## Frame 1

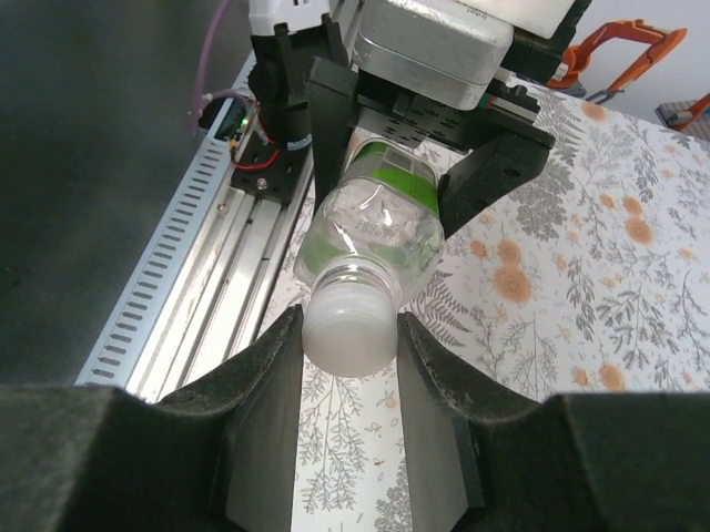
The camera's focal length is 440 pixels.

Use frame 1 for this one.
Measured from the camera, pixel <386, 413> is forty-one centimetres away.
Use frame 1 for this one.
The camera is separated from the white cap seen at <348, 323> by thirteen centimetres.
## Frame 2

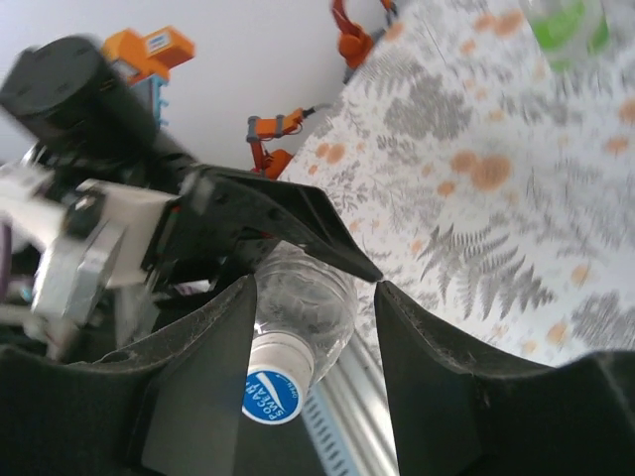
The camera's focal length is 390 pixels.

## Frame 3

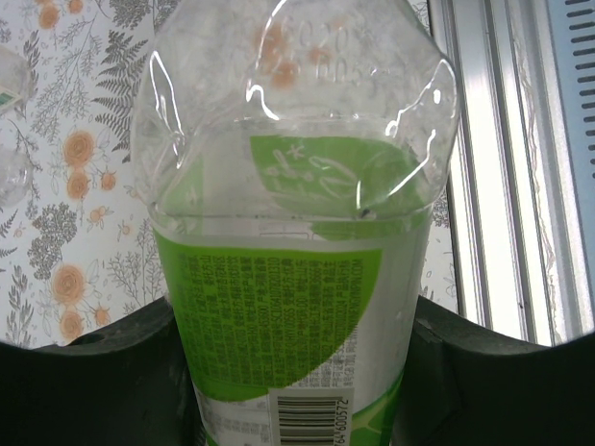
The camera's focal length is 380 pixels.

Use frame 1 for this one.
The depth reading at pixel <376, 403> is forty-one centimetres.
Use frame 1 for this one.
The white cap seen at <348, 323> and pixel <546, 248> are forty-six centimetres apart.
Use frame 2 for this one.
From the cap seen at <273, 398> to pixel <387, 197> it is forty-three centimetres.
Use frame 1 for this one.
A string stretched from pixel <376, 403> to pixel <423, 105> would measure thirty centimetres.
